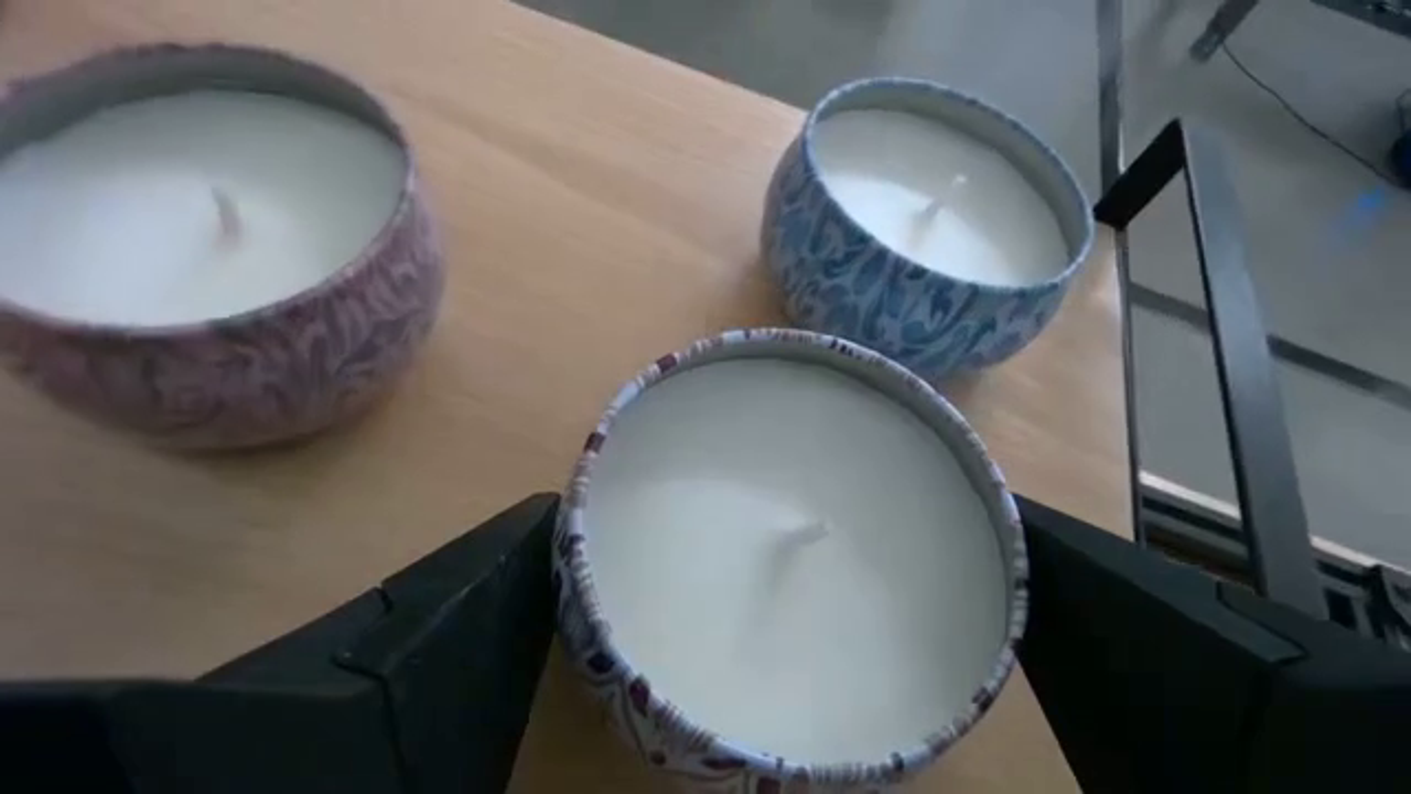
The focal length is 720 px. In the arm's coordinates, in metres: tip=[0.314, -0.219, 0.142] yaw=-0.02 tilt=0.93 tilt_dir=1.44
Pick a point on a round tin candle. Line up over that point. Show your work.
Round tin candle: pixel (788, 550)
Going straight down, the gripper lands at: (789, 520)
Offset right in the image ~ -0.004 m
Offset up in the image ~ -0.010 m
Image right, in the arm's axes = (cos(yaw), sin(yaw)) = (cos(-0.02), sin(-0.02)) = (1.000, -0.020)
Image up, in the arm's axes = (-sin(yaw), cos(yaw)) = (0.020, 1.000)
Move = offset right * image right + offset up * image up = -0.004 * (1.000, -0.020) + (-0.010) * (0.020, 1.000) = (-0.004, -0.010) m
New position = tip + move = (0.314, -0.219) + (-0.004, -0.010) = (0.310, -0.229) m
Length of the move = sqrt((-0.004)**2 + (-0.010)**2) = 0.011 m
Already lined up (within 0.02 m)? 0.011 < 0.02, so yes
